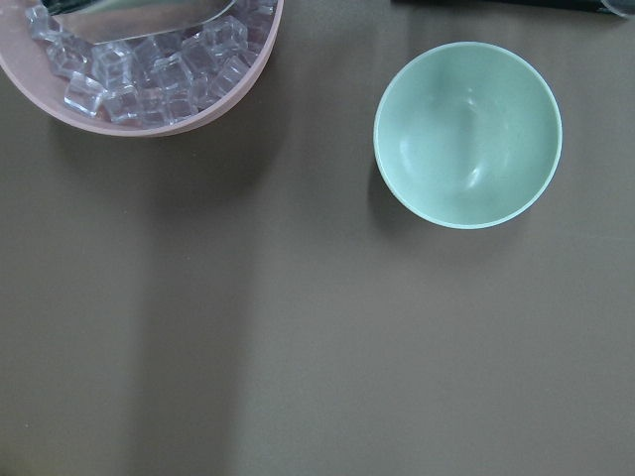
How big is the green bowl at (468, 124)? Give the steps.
Real span ≈ 13.6 cm
Opposite edges: (374, 135), (561, 135)
Span in pixels = 561 - 374 = 187 px
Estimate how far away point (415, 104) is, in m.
0.373
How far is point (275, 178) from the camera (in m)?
0.391
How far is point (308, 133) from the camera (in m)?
0.391
